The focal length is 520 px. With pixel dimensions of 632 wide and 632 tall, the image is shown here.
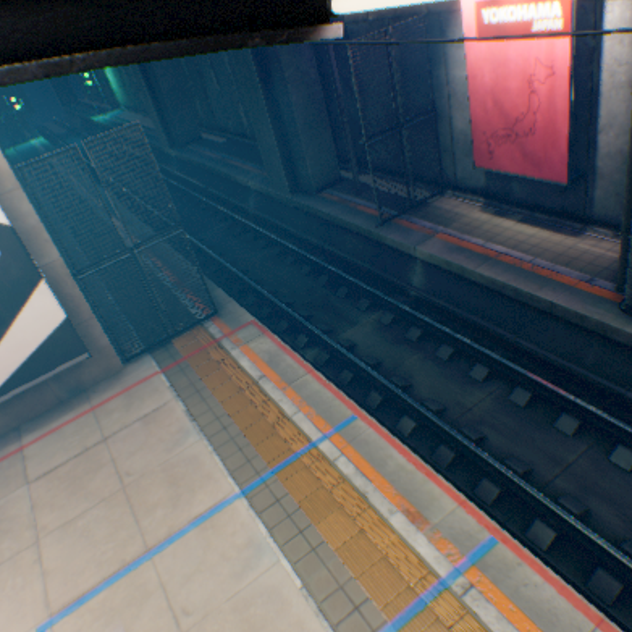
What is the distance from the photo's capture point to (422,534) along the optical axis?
23.3 ft

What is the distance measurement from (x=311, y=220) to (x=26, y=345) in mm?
10403

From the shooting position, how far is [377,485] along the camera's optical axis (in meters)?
7.90

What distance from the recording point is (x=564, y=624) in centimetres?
590

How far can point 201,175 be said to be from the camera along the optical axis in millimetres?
25755

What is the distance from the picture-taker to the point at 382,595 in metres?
6.58

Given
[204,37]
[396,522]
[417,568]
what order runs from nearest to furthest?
[204,37]
[417,568]
[396,522]

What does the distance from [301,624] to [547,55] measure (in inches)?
425

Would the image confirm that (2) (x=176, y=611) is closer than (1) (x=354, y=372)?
Yes

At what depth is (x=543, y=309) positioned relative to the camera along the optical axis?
10713 millimetres

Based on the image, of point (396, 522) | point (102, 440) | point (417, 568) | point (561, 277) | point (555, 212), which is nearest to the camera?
point (417, 568)

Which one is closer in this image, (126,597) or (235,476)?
(126,597)

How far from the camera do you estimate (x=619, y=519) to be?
7.91 meters

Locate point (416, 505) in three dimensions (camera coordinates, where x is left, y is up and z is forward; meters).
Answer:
(-1.42, -2.69, 7.49)

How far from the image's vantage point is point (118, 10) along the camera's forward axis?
186cm

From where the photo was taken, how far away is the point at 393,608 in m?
6.43

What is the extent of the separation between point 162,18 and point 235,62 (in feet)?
55.0

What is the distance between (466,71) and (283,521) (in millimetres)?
10512

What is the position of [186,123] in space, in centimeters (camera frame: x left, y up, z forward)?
(713, 1060, 2799)

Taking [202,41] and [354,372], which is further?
[354,372]

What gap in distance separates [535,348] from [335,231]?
7.82 metres

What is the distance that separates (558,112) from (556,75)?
0.73 m

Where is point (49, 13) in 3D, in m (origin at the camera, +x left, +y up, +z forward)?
(0.93, 1.05, 1.75)
